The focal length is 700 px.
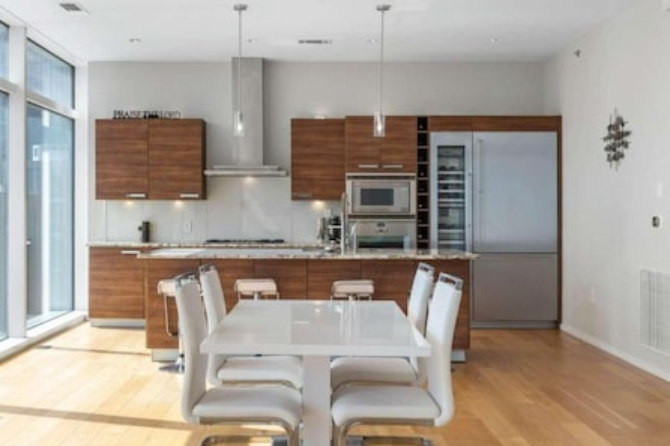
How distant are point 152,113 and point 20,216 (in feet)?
7.14

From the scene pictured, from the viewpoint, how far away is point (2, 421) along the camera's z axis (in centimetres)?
404

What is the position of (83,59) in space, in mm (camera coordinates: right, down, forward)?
(-2876, -1871, 7844)

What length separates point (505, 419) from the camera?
13.7ft

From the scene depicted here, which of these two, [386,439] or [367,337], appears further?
[386,439]

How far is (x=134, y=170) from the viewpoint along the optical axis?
7.58 meters

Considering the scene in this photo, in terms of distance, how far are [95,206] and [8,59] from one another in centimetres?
213

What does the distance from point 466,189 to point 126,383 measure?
411 cm

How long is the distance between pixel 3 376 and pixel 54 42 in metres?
3.57

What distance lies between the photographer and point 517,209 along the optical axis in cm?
747

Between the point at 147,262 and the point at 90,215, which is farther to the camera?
the point at 90,215

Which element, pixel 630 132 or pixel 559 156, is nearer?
pixel 630 132

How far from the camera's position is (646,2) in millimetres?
5603

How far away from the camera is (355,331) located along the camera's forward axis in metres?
2.94

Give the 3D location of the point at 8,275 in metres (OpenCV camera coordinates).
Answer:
(-2.95, 0.47, 6.18)

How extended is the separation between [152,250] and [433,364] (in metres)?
5.19

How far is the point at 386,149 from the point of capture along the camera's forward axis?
7577mm

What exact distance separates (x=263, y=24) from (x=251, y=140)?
1719mm

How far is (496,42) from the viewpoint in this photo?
715cm

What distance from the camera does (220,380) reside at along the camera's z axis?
11.4ft

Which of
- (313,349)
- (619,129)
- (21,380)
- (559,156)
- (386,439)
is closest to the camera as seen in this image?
(313,349)

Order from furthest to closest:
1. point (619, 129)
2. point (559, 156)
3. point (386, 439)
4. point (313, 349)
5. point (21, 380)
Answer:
1. point (559, 156)
2. point (619, 129)
3. point (21, 380)
4. point (386, 439)
5. point (313, 349)

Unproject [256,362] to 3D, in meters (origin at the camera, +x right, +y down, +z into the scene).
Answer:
(-0.42, 0.74, 3.67)
